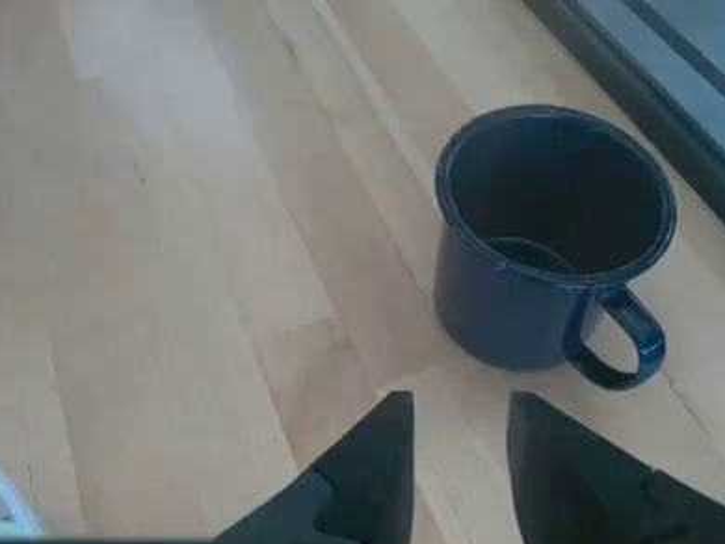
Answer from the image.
Prompt: pointing line of jaws within 2 in of the black mug
Response: Nope.

Prompt: What forward advance puts the fingertips level with the black mug?
Response: About 9.0 in.

